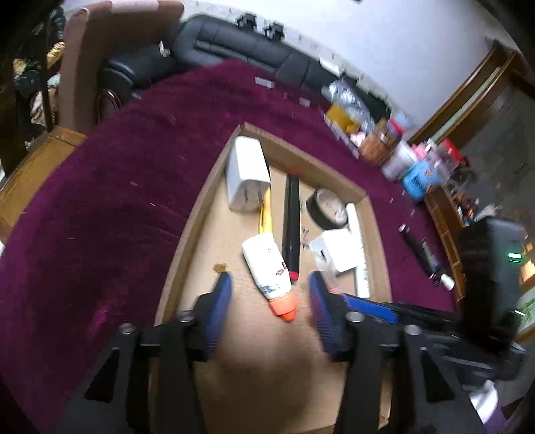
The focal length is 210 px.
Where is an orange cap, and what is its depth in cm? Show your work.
Pixel: (283, 306)
Edges: (274, 313), (297, 302)
Size in pixels = √((297 - 274)² + (313 - 302)²) = 25 px
True size ≈ 1.9 cm
Distance from the camera = focal length · true size / size in pixels = 210 · 1.9 / 25 = 16.0 cm
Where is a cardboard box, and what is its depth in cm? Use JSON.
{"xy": [270, 379], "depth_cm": 12.2}
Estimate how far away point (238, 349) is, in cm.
12.6
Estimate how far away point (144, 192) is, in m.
0.150
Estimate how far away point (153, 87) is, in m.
0.226
